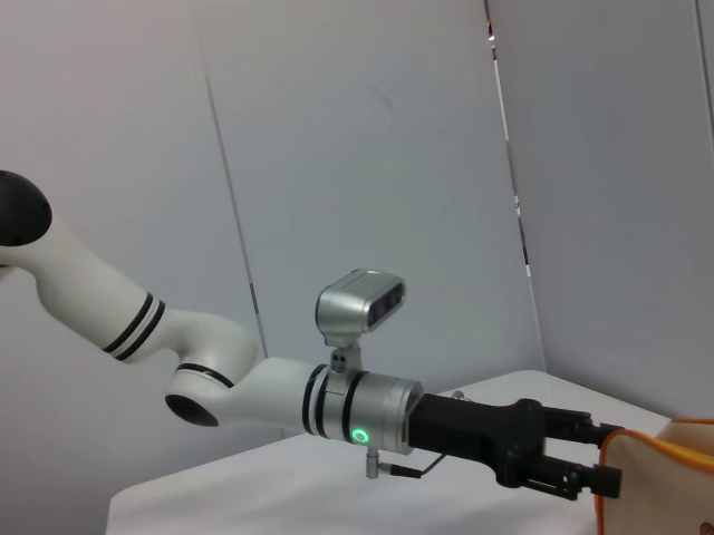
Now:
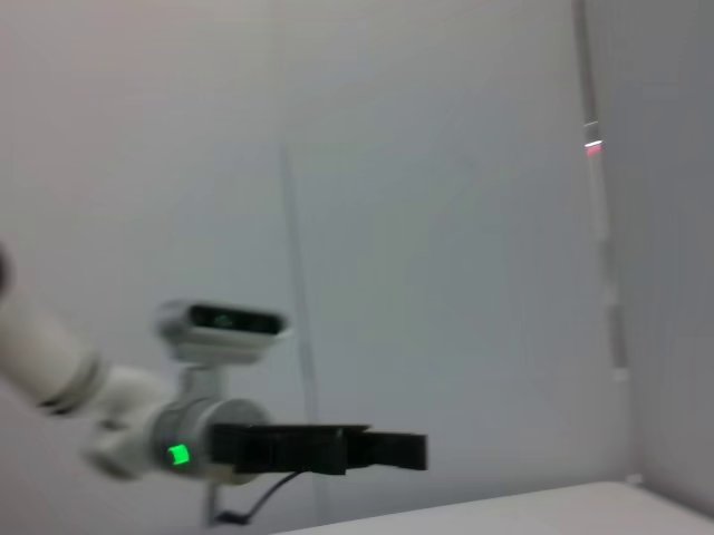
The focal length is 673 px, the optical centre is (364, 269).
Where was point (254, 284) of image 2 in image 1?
[204, 238]
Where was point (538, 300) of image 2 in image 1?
[461, 219]
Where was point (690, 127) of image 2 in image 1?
[575, 55]
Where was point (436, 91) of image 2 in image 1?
[349, 36]
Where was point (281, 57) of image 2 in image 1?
[198, 18]
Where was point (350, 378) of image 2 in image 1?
[303, 310]
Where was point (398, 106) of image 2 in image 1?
[316, 54]
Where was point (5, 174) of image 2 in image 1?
out of view
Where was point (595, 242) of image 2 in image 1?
[506, 161]
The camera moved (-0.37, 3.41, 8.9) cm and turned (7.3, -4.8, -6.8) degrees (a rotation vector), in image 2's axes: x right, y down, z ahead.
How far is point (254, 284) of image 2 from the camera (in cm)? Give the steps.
Match in image 1: (204, 238)
Lens distortion: small
Corrected for the turn = (204, 238) rotated by (-7.3, 4.8, 6.8) degrees = (262, 308)
Shift in y = 308 − 284 = 24 px
Pixels from centre = 308 − 269 = 39 px
Depth = (focal length × move down − pixels from centre × move ahead) ÷ shift = (673 × 3.41 − 39 × 8.9) ÷ 24 = (2294.93 − 347.1) ÷ 24 = 1947.83 ÷ 24 = 81.2 cm
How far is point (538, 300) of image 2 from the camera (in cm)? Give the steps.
Match in image 1: (461, 219)
Lens distortion: small
Corrected for the turn = (461, 219) rotated by (-7.3, 4.8, 6.8) degrees = (520, 320)
Shift in y = 320 − 300 = 20 px
Pixels from centre = 320 − 269 = 51 px
Depth = (focal length × move down − pixels from centre × move ahead) ÷ shift = (673 × 3.41 − 51 × 8.9) ÷ 20 = (2294.93 − 453.9) ÷ 20 = 1841.03 ÷ 20 = 92.1 cm
